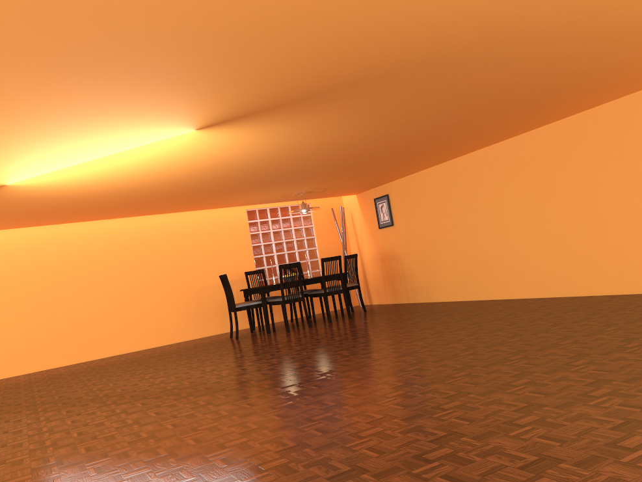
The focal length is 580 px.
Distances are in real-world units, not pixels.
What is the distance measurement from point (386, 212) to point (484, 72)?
4709mm

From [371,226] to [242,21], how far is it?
6.47m

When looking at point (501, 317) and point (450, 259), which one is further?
point (450, 259)

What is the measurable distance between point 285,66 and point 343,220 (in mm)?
6150

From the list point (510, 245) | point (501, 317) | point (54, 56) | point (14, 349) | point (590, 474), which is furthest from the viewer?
point (14, 349)

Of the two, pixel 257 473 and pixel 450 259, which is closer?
pixel 257 473

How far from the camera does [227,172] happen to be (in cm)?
542

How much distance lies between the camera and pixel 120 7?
2063 mm

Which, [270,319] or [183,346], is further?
[270,319]

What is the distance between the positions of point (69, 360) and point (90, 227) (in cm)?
169

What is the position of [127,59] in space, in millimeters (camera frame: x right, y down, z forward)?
(-849, -795, 2517)

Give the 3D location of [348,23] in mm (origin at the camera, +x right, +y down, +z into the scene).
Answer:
(120, -954, 2531)

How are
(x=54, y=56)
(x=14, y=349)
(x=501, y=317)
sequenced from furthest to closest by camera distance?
(x=14, y=349) → (x=501, y=317) → (x=54, y=56)

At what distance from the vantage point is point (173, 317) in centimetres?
784

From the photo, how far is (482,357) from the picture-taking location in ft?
11.3

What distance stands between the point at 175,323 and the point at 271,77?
215 inches

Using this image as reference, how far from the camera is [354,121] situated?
4.31 metres

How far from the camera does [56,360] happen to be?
7114 millimetres

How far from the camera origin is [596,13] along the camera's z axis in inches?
114

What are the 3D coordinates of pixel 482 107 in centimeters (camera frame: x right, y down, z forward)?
(127, -105, 454)

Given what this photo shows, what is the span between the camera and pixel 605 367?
2724 mm

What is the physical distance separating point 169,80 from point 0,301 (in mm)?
5319

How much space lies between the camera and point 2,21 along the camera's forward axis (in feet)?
6.63
